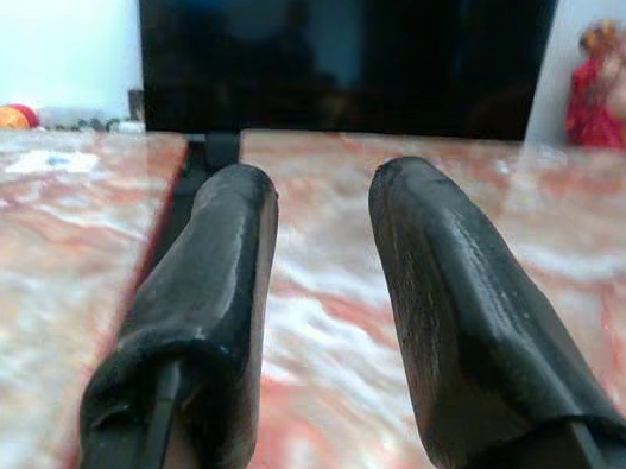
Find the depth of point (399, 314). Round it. 3in
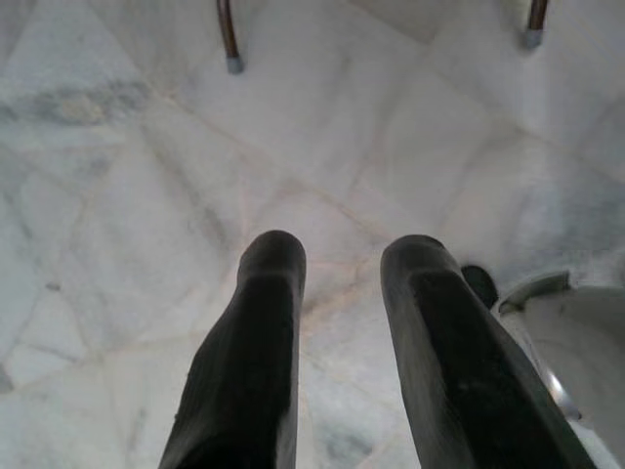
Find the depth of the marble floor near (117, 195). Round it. 27in
